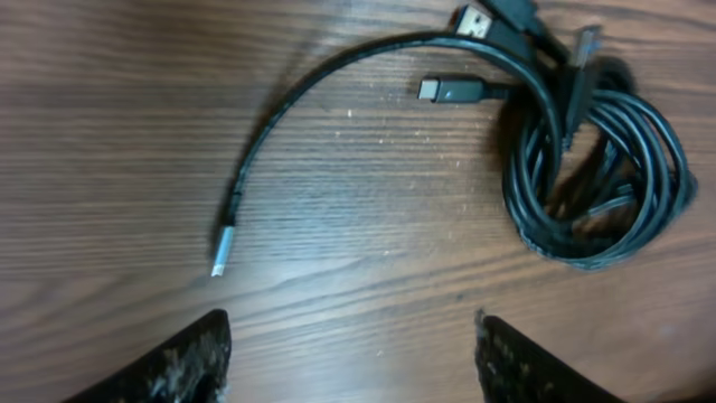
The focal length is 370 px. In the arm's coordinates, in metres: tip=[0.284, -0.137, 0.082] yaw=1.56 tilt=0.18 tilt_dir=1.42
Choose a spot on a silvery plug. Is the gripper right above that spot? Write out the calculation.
Silvery plug: pixel (225, 251)
Where the gripper would land: (324, 187)
Gap right in the picture ≈ -0.049 m
Gap up in the picture ≈ -0.029 m
Picture right, in the arm's axes = (cos(yaw), sin(yaw)) = (cos(1.56), sin(1.56)) = (0.011, 1.000)
Picture up, in the arm's axes = (-sin(yaw), cos(yaw)) = (-1.000, 0.011)
Move = gap right × picture right + gap up × picture up = -0.049 × (0.011, 1.000) + (-0.029) × (-1.000, 0.011) = (0.028, -0.049) m
Target = tip + move = (0.284, -0.137) + (0.028, -0.049) = (0.312, -0.186) m
Length of the move = √(0.028² + (-0.049)²) = 0.056 m
Lined up (within 0.02 m)? 0.056 ≥ 0.02, so no
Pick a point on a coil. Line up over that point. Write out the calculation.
Coil: pixel (599, 168)
Where the gripper would land: (324, 187)
Gap right in the picture ≈ 0.143 m
Gap up in the picture ≈ 0.005 m
Picture right, in the arm's axes = (cos(yaw), sin(yaw)) = (cos(1.56), sin(1.56)) = (0.011, 1.000)
Picture up, in the arm's axes = (-sin(yaw), cos(yaw)) = (-1.000, 0.011)
Move = gap right × picture right + gap up × picture up = 0.143 × (0.011, 1.000) + 0.005 × (-1.000, 0.011) = (-0.003, 0.143) m
Target = tip + move = (0.284, -0.137) + (-0.003, 0.143) = (0.281, 0.006) m
Length of the move = √((-0.003)² + 0.143²) = 0.143 m
Lined up before moving (within 0.02 m)? 0.143 ≥ 0.02, so no
